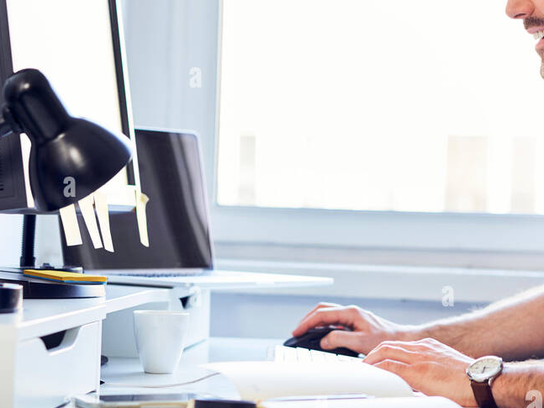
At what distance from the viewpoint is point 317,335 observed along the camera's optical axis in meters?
1.35

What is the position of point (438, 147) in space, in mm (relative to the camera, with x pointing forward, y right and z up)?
(2076, 383, 130)

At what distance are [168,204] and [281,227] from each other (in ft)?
1.53

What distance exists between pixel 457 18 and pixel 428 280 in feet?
2.05

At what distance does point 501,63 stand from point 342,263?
23.2 inches

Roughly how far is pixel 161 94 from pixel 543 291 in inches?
40.2

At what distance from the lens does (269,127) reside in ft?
7.00

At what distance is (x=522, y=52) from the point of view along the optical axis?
2.07 m

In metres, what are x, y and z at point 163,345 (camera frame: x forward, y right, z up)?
(1.18, -0.14, -0.18)

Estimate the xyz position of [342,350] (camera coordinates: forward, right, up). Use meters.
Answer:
(1.33, 0.10, -0.22)

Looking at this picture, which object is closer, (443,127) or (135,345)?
(135,345)

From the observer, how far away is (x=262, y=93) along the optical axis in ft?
7.02

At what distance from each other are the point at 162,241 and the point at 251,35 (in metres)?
0.68

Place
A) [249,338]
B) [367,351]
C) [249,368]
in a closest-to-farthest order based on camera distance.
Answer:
[249,368], [367,351], [249,338]

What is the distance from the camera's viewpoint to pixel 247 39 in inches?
84.6

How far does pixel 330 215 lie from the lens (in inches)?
82.0

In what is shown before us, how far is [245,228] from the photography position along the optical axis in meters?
2.11

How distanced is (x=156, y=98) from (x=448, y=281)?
794 mm

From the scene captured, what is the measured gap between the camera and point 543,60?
4.57 feet

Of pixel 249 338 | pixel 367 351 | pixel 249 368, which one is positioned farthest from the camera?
pixel 249 338

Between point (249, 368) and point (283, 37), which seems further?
point (283, 37)

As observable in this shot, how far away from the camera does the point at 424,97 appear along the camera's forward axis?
2.09 m

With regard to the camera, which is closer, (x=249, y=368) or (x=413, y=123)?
(x=249, y=368)
